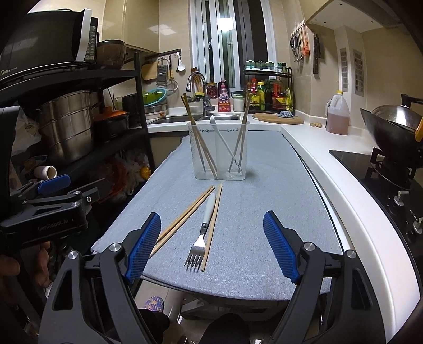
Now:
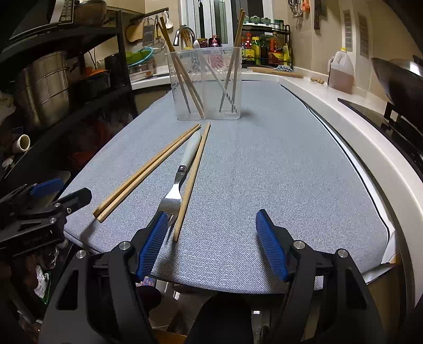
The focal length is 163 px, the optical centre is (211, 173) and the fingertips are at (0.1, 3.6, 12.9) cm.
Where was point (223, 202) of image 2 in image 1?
[231, 248]
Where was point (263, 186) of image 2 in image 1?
[257, 237]
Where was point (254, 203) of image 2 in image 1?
[251, 249]
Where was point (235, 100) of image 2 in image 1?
[241, 164]
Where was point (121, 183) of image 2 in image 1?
[159, 232]
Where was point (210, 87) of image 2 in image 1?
[221, 150]
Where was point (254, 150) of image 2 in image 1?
[253, 210]
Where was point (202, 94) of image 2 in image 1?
[215, 159]
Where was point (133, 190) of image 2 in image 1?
[170, 238]
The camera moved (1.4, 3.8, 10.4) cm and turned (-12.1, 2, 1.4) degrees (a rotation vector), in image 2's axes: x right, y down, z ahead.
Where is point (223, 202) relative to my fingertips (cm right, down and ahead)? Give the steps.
In image 1: (231, 248)
Lens distortion: small
Corrected for the turn = (231, 248) rotated by (12.1, -2, -1.4) degrees = (225, 209)
Shift in y = 209 - 202 = 7 px, too small to triangulate
Depth: about 16.3 cm
Right of the camera = (x - centre x) * depth / focal length = (223 - 211) * 16.3 / 163 = 1.2 cm
Down from the camera = (y - centre y) * depth / focal length = (202 - 173) * 16.3 / 163 = 2.9 cm
From the fingertips = (right, down, depth) - fingertips = (1.2, 2.9, 16.3) - (0.1, 3.6, 12.9) = (1.1, -0.7, 3.4) cm
Would closing now pinch that exact spot? no
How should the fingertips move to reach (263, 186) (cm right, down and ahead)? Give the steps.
In image 1: (257, 237)
Lens distortion: too large to triangulate
Depth: about 17.7 cm
Right of the camera: about 5.8 cm
Down from the camera: about 1.5 cm
From the fingertips = (right, down, depth) - fingertips = (5.8, 1.5, 17.7) - (0.1, 3.6, 12.9) = (5.7, -2.1, 4.8) cm
Would closing now pinch that exact spot? no
